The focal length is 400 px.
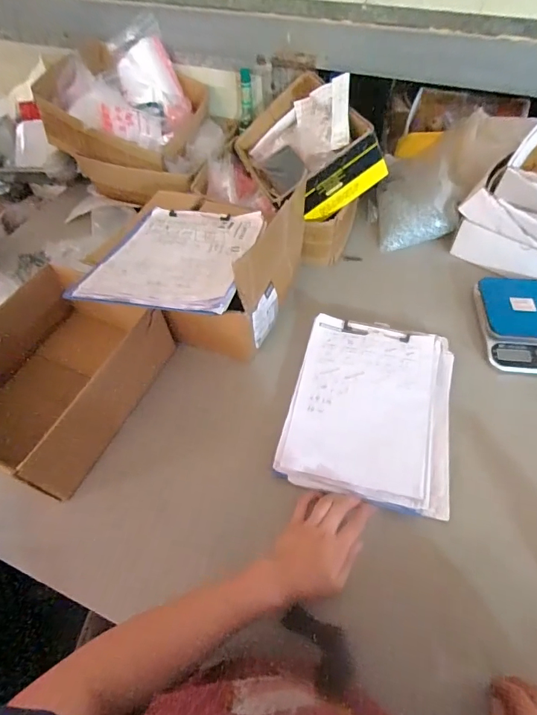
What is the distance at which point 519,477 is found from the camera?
59.1cm

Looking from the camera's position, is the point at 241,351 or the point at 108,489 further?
the point at 241,351

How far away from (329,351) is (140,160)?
0.58m

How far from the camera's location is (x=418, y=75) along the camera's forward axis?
784 mm

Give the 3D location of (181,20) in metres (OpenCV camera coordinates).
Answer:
(-0.188, -0.734, 0.868)

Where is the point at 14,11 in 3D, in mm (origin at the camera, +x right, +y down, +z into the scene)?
(-644, -878, 1011)

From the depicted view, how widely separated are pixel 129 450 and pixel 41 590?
224 mm

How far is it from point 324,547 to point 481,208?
66.4 centimetres

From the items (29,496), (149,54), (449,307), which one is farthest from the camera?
(149,54)

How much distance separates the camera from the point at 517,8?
2.138ft

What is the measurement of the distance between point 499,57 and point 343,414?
2.294ft

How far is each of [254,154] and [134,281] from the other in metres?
0.50

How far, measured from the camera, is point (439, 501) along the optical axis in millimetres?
555

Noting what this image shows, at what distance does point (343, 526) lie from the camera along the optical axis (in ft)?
1.75

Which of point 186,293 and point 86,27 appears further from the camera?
point 86,27

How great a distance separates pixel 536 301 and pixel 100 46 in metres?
1.15

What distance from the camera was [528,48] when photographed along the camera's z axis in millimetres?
687

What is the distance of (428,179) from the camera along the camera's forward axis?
812 mm

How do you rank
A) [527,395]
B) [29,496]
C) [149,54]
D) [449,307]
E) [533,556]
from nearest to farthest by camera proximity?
[533,556] < [29,496] < [527,395] < [449,307] < [149,54]

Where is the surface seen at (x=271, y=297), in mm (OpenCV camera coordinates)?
(5, -102, 678)

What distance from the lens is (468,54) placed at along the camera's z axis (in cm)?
73.2

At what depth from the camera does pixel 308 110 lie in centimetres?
83.8

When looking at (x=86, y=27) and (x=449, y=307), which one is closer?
(x=449, y=307)
